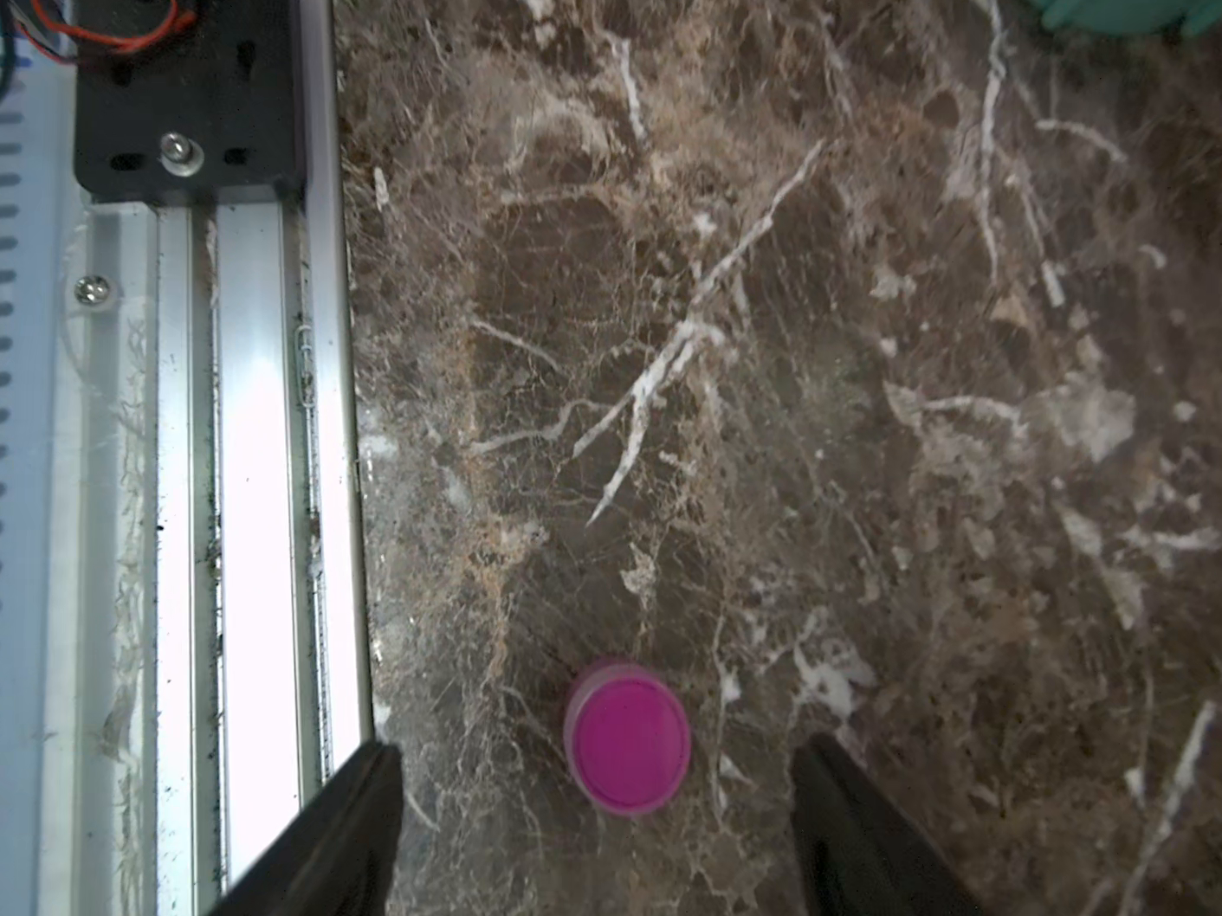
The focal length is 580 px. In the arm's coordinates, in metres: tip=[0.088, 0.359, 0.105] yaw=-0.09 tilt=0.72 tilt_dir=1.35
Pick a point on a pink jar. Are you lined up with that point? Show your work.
Pink jar: at (629, 752)
Where the gripper would land if lowered vertically: (565, 705)
Gap right in the image ≈ 0.016 m
Gap up in the image ≈ -0.011 m
Image right, in the arm's axes = (cos(yaw), sin(yaw)) = (cos(-0.09), sin(-0.09)) = (0.996, -0.090)
Image up, in the arm's axes = (-sin(yaw), cos(yaw)) = (0.090, 0.996)
Move = gap right × image right + gap up × image up = 0.016 × (0.996, -0.090) + (-0.011) × (0.090, 0.996) = (0.015, -0.012) m
Target = tip + move = (0.088, 0.359) + (0.015, -0.012) = (0.103, 0.347) m
Length of the move = √(0.015² + (-0.012)²) = 0.019 m
Lined up (within 0.02 m)? 0.019 < 0.02, so yes
